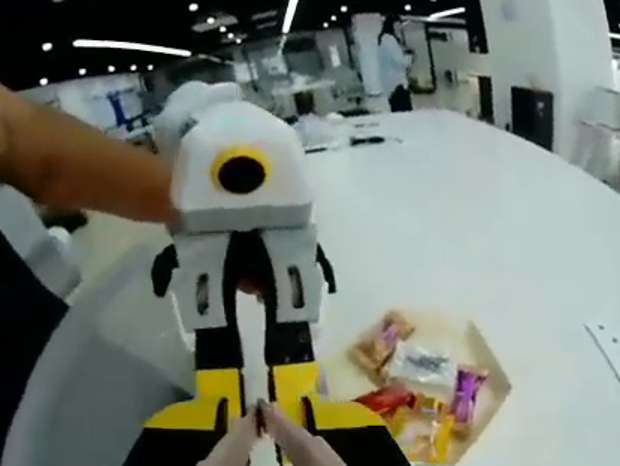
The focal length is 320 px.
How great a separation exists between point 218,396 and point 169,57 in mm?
6686

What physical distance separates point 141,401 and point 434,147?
1176mm

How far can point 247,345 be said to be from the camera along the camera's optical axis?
1.376ft

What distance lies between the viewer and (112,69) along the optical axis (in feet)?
15.517

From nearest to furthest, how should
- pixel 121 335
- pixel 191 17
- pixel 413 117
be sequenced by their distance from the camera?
1. pixel 121 335
2. pixel 413 117
3. pixel 191 17

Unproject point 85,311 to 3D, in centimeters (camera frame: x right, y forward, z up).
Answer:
(-28.3, 32.0, -9.6)

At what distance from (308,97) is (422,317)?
221.73 inches

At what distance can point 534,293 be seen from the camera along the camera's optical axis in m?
0.413

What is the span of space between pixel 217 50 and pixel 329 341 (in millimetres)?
6219

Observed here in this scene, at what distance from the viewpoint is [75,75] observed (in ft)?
13.450

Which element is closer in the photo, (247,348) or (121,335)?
(121,335)

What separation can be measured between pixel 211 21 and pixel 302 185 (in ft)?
20.244

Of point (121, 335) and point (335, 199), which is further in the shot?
point (335, 199)

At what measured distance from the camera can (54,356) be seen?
0.246 meters

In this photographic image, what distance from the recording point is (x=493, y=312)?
0.401 metres

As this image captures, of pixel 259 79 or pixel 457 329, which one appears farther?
pixel 259 79

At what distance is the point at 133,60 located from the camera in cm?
492.9

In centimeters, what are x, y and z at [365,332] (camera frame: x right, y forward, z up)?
(7.1, 37.9, -12.2)

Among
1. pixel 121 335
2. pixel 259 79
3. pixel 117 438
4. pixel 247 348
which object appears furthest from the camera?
pixel 259 79

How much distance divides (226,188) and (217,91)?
6.7 centimetres

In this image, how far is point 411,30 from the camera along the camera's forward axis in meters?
4.656

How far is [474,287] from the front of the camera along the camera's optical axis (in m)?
0.455

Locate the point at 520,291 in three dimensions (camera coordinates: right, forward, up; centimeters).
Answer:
(34.5, 42.4, -8.5)
